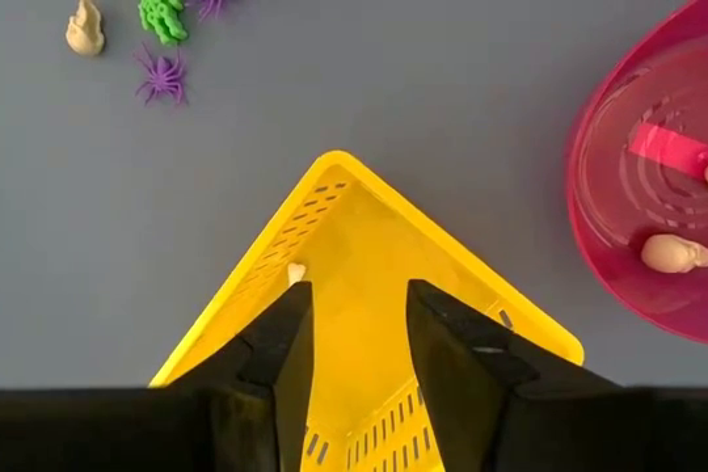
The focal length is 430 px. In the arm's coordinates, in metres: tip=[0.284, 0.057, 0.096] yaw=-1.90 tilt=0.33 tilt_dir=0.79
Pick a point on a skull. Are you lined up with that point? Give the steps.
Skull: pixel (669, 253)
Going straight down, the gripper lands at: (401, 230)
Offset right in the image ≈ 0.103 m
Offset up in the image ≈ -0.001 m
Image right, in the arm's axes = (cos(yaw), sin(yaw)) = (cos(-1.90), sin(-1.90)) = (-0.323, -0.946)
Image up, in the arm's axes = (-sin(yaw), cos(yaw)) = (0.946, -0.323)
Move = offset right × image right + offset up × image up = 0.103 × (-0.323, -0.946) + (-0.001) × (0.946, -0.323) = (-0.034, -0.097) m
Target = tip + move = (0.284, 0.057) + (-0.034, -0.097) = (0.250, -0.040) m
Length of the move = √((-0.034)² + (-0.097)²) = 0.103 m
Lined up (within 0.02 m)? 0.103 ≥ 0.02, so no
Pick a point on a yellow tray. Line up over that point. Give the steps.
Yellow tray: pixel (358, 262)
Going straight down, the gripper lands at: (401, 230)
Offset right in the image ≈ -0.020 m
Offset up in the image ≈ -0.016 m
Image right, in the arm's axes = (cos(yaw), sin(yaw)) = (cos(-1.90), sin(-1.90)) = (-0.323, -0.946)
Image up, in the arm's axes = (-sin(yaw), cos(yaw)) = (0.946, -0.323)
Move = offset right × image right + offset up × image up = -0.020 × (-0.323, -0.946) + (-0.016) × (0.946, -0.323) = (-0.009, 0.024) m
Target = tip + move = (0.284, 0.057) + (-0.009, 0.024) = (0.275, 0.081) m
Length of the move = √((-0.009)² + 0.024²) = 0.026 m
Lined up already (within 0.02 m)? 0.026 ≥ 0.02, so no
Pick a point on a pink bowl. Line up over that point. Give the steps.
Pink bowl: pixel (635, 262)
Going straight down, the gripper lands at: (401, 230)
Offset right in the image ≈ 0.095 m
Offset up in the image ≈ -0.007 m
Image right, in the arm's axes = (cos(yaw), sin(yaw)) = (cos(-1.90), sin(-1.90)) = (-0.323, -0.946)
Image up, in the arm's axes = (-sin(yaw), cos(yaw)) = (0.946, -0.323)
Move = offset right × image right + offset up × image up = 0.095 × (-0.323, -0.946) + (-0.007) × (0.946, -0.323) = (-0.037, -0.088) m
Target = tip + move = (0.284, 0.057) + (-0.037, -0.088) = (0.247, -0.031) m
Length of the move = √((-0.037)² + (-0.088)²) = 0.095 m
Lined up already (within 0.02 m)? 0.095 ≥ 0.02, so no
